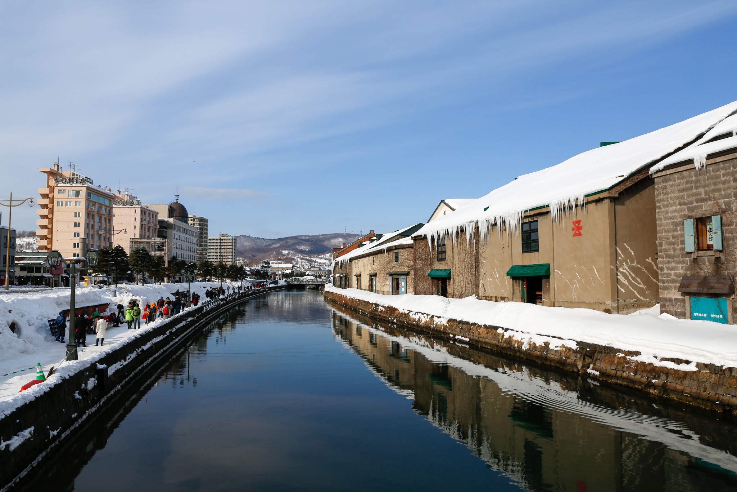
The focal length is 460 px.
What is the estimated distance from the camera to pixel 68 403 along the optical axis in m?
13.3

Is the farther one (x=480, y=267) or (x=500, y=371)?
(x=480, y=267)

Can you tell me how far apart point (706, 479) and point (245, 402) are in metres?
13.6

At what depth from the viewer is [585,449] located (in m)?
12.0

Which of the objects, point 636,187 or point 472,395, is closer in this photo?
point 472,395

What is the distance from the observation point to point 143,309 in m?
43.3

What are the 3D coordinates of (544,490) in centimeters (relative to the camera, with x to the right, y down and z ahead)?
(374, 520, 988)

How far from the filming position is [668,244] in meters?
19.8

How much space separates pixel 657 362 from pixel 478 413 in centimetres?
652

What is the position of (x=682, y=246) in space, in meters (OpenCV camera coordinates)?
(12.92, 0.00, 19.12)

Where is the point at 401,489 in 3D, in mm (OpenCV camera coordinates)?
(716, 5234, 9992)

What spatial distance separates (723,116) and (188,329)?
38.1 metres

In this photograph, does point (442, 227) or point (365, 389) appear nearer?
point (365, 389)

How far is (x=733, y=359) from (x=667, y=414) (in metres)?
2.50

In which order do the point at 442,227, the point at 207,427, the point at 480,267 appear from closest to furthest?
the point at 207,427 → the point at 480,267 → the point at 442,227

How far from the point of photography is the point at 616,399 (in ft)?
52.7

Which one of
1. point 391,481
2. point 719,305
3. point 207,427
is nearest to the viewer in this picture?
point 391,481

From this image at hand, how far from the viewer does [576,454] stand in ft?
38.5

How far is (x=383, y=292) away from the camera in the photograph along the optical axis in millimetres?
57500

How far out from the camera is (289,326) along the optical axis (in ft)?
143

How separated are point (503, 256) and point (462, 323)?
5.40 metres

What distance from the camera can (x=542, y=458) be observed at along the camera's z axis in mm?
11578

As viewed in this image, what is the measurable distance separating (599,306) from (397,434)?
1466 centimetres
